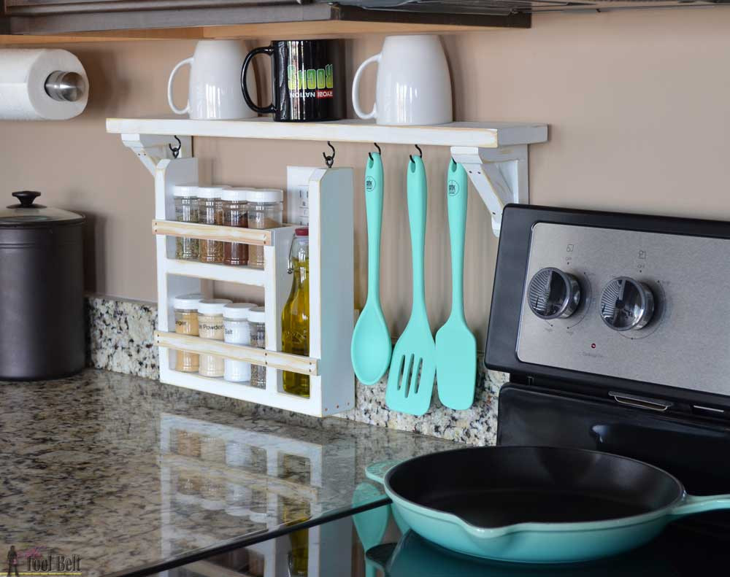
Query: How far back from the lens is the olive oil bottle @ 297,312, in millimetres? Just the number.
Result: 2008
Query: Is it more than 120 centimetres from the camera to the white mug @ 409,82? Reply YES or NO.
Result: YES.
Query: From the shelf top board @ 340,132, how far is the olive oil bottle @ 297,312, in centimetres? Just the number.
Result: 27.0
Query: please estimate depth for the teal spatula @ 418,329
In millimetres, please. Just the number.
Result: 1908
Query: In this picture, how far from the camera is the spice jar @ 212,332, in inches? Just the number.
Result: 81.5
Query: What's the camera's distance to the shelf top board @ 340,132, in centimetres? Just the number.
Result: 184.4
